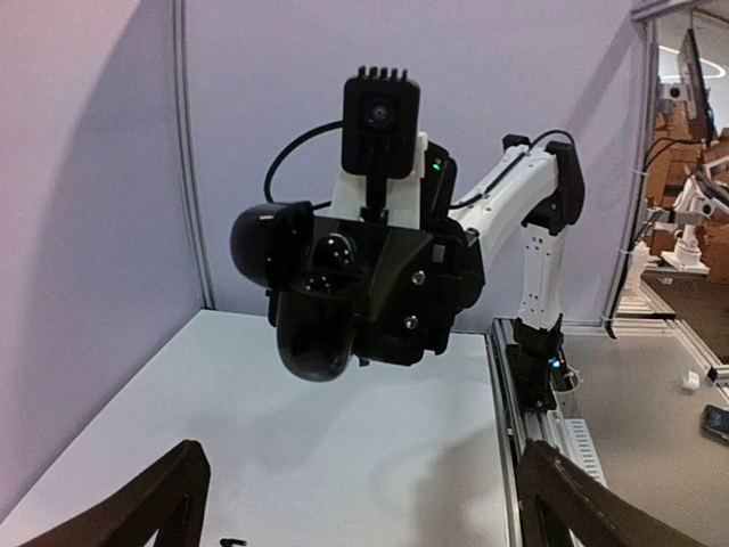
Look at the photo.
What distance is the surface at <357, 426> from the camera at?
(a) 34.4 centimeters
(b) 59.4 centimeters
b
Seen from the camera, which is farther off, the surface at <510, 59> or the surface at <411, 302>?
(a) the surface at <510, 59>
(b) the surface at <411, 302>
a
If you measured straight from the surface at <394, 17> to the surface at <357, 426> with a ruler, what would you get?
(a) 210.8 centimeters
(b) 126.7 centimeters
(c) 350.8 centimeters
(d) 76.1 centimeters
d
The surface at <492, 186> — depth?
(a) 128.3 centimeters
(b) 70.4 centimeters
(c) 38.7 centimeters
c
delta depth the surface at <228, 172> vs the surface at <394, 17>?
(a) 11.0 centimeters
(b) 19.3 centimeters
b
